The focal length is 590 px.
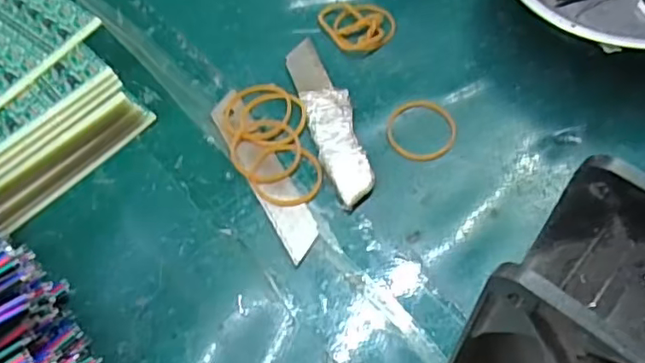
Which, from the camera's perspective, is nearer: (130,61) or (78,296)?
(78,296)

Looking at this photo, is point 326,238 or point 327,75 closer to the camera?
point 326,238

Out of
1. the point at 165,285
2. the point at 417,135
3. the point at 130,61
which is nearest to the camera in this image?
the point at 165,285

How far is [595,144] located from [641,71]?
0.181 ft

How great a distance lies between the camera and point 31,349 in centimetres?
19.5

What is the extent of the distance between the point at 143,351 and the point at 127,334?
1.1 cm

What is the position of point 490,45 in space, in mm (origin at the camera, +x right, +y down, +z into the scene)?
(87, -71, 304)

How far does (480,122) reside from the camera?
0.280m

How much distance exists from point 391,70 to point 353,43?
26 millimetres

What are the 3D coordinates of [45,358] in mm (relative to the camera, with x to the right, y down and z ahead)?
(-92, 59, 196)

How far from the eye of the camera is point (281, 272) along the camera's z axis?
0.246 metres

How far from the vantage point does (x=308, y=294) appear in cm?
24.0

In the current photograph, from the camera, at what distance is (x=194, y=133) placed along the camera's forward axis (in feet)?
0.942

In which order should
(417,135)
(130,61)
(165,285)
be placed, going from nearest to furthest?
(165,285) < (417,135) < (130,61)

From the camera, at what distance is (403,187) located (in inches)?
10.43

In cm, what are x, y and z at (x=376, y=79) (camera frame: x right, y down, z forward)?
(2.7, -5.2, 29.7)

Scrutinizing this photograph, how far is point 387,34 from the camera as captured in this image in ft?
1.019

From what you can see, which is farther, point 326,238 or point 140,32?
point 140,32

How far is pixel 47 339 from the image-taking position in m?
0.203

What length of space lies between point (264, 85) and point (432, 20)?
0.097 m

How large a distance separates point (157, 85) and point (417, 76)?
0.134 m

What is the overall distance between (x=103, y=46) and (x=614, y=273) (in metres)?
0.280

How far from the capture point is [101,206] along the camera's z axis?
269mm
